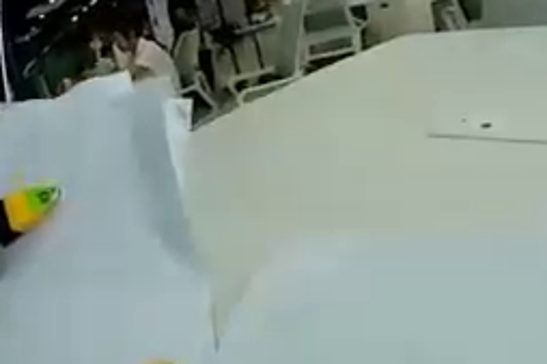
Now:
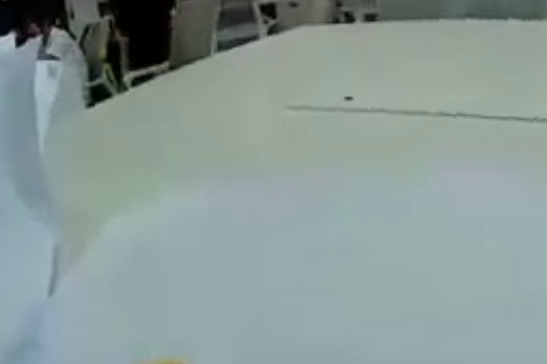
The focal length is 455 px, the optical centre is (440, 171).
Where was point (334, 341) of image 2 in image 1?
out of view
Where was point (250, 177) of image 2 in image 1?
[404, 219]
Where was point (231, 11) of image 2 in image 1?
[320, 14]
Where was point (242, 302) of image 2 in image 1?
[431, 362]
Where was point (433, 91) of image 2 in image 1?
out of view
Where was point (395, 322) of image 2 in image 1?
out of view
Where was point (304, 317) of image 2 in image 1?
out of view
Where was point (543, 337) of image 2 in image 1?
out of view
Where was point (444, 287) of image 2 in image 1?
out of view
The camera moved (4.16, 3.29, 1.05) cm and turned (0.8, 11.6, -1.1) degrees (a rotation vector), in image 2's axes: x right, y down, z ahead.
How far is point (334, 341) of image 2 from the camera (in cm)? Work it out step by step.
Same point in image 1: out of view, so can't triangulate
Estimated depth ~ 15.9 cm
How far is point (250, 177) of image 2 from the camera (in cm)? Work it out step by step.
Same point in image 1: (404, 219)
Lens distortion: too large to triangulate
Estimated depth ~ 29.5 cm
